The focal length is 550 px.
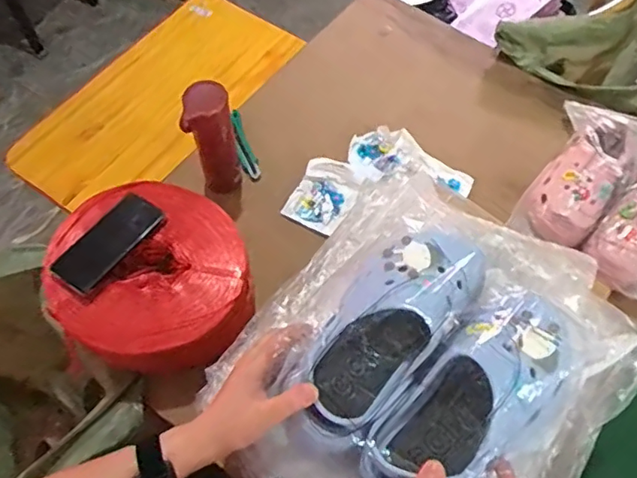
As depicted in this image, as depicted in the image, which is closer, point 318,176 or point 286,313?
point 286,313

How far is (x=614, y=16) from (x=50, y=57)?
6.025ft

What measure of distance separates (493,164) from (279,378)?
29.45 inches

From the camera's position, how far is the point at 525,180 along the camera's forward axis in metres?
1.06

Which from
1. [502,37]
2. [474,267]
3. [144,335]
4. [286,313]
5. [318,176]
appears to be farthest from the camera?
[502,37]

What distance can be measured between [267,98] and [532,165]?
554 millimetres

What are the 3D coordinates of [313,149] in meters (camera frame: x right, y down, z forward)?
(-0.010, -0.187, 1.147)

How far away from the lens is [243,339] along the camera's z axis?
0.61m

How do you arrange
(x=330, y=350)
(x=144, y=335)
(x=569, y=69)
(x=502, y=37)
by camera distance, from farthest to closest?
1. (x=569, y=69)
2. (x=502, y=37)
3. (x=144, y=335)
4. (x=330, y=350)

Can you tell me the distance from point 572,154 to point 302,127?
0.53 m

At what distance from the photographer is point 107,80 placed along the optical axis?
1.11 m

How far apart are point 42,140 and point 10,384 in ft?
1.64

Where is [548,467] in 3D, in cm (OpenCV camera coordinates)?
(22.4, 22.2, 53.1)

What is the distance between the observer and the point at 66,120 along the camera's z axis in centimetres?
105.8

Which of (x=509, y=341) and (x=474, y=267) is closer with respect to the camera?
(x=509, y=341)

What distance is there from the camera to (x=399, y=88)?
1.18 meters

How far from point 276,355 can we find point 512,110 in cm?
84.3

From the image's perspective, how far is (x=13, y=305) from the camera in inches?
41.02

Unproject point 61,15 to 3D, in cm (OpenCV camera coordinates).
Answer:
(-94.9, -82.4, 201.1)

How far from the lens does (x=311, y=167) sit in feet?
3.22

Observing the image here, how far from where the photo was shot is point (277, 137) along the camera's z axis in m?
1.14

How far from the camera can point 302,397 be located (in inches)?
18.93

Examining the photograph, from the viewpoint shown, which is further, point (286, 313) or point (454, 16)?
point (454, 16)
